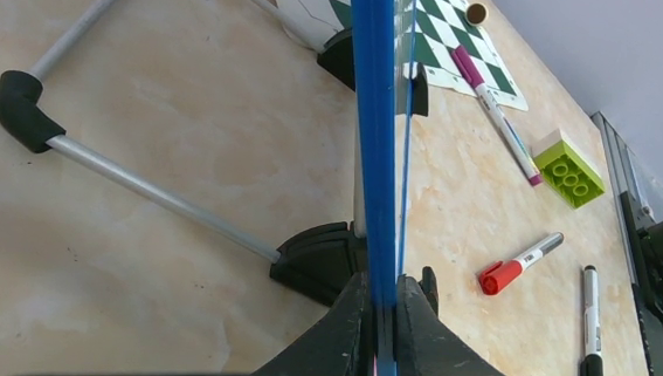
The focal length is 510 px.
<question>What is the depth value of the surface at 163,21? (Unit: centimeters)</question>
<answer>Around 23cm.</answer>
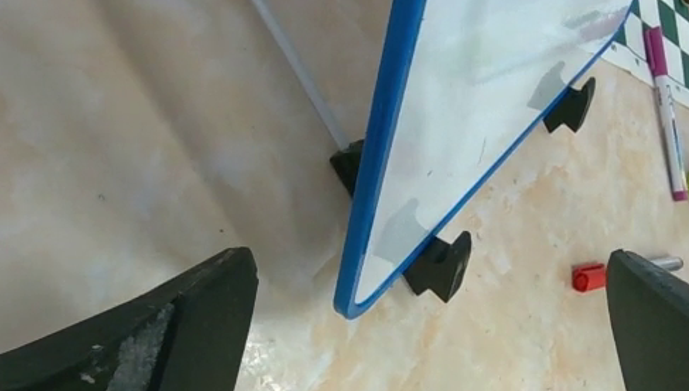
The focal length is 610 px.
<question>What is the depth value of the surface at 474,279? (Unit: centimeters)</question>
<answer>Around 29cm.</answer>
